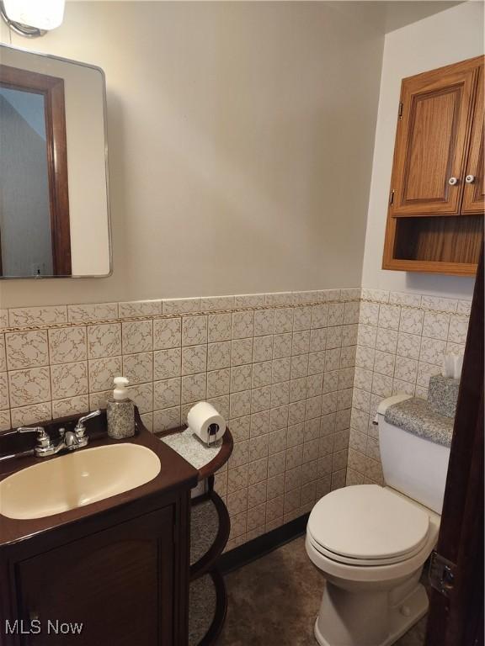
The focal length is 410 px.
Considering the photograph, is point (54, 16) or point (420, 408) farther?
point (420, 408)

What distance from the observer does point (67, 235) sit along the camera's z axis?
1170mm

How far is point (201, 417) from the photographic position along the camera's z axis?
4.41 feet

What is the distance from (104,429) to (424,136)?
1579 millimetres

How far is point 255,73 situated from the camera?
4.86 feet

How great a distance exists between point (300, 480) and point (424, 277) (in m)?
1.11

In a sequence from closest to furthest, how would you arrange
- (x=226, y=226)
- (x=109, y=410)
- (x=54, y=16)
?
1. (x=54, y=16)
2. (x=109, y=410)
3. (x=226, y=226)

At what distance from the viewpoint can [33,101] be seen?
1058 mm

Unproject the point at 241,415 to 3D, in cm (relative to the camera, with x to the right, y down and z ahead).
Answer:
(-1, 38, 168)

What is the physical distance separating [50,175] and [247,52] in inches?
33.4

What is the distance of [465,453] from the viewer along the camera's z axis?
0.54m

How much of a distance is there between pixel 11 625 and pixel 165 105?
1.43m

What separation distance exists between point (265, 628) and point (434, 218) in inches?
70.5

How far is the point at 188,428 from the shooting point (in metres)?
1.47

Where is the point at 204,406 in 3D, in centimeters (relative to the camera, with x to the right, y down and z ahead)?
(-13, 29, 139)

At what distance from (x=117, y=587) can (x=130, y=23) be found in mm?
1541

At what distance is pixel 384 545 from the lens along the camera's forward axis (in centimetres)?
131

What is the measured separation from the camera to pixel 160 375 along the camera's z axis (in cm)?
143

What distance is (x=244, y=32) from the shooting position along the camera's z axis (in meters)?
1.43

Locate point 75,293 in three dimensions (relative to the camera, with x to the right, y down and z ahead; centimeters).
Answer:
(-50, -9, 122)

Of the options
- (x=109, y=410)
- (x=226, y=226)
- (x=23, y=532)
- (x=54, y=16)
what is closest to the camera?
(x=23, y=532)

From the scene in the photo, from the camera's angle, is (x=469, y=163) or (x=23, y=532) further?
(x=469, y=163)

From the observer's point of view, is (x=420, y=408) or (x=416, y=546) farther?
(x=420, y=408)
